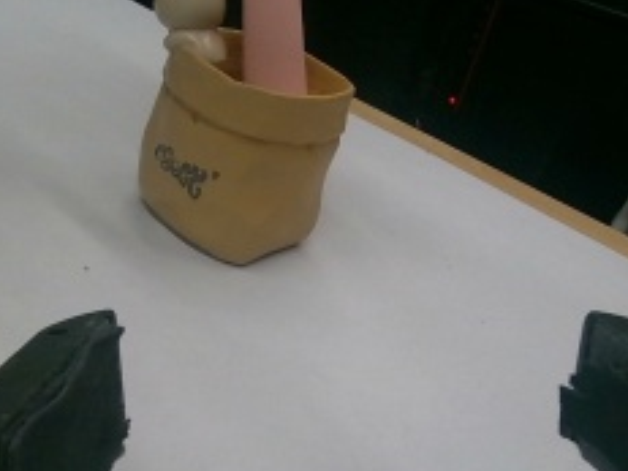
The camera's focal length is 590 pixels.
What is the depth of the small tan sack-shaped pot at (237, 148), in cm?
24.6
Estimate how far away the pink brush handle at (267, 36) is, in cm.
23.8
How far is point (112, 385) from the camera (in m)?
0.091
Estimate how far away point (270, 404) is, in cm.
19.5
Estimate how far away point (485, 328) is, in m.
0.264
